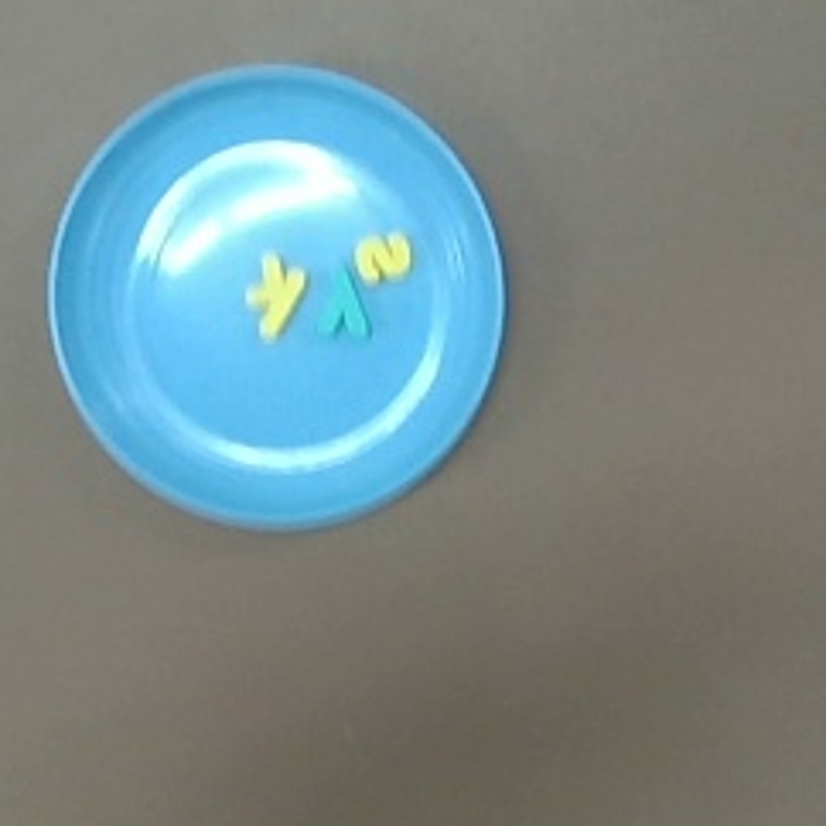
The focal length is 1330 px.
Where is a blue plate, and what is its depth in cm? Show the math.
Location: (274, 448)
Edge pixels: (276, 66), (276, 530)
Span in the image = 530 − 66 = 464 px
Physical span ≈ 20.3 cm
Depth = focal length × physical span ÷ span in the image = 1330 × 20.3 ÷ 464 = 58.2 cm
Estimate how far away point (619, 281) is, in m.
0.60
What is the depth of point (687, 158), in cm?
59.3
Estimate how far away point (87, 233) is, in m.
0.58
